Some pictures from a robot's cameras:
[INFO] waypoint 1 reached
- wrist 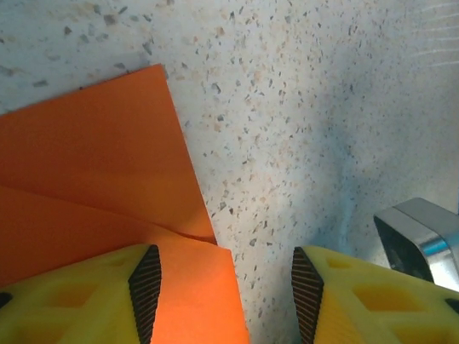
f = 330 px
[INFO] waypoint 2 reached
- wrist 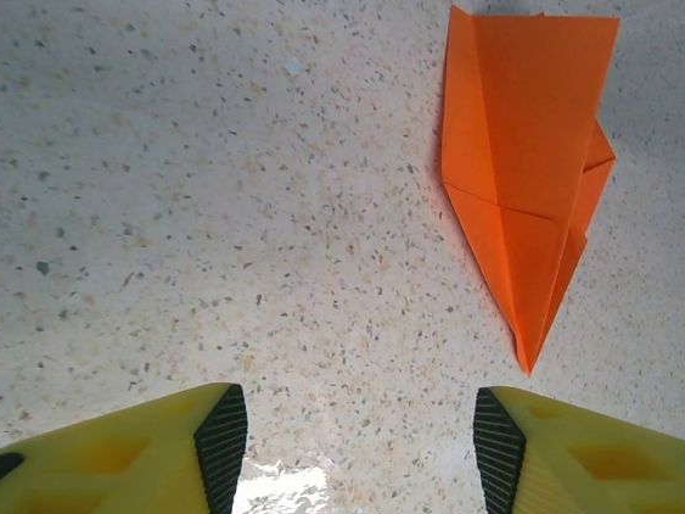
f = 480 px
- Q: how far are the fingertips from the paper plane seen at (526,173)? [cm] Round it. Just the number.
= 19
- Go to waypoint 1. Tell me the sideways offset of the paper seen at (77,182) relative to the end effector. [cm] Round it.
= 4 left
